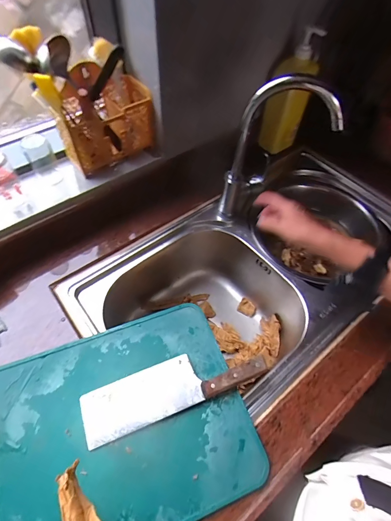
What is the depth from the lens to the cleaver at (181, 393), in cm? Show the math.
Edges: (84, 437), (264, 360)
True size parallel to the image plane ~ 31.2 cm
Size in pixels = sqrt((264 - 84)**2 + (437 - 360)**2) = 196 px
Focal length ~ 300 px
Depth = focal length * true size / size in pixels = 300 * 31.2 / 196 = 47.8 cm
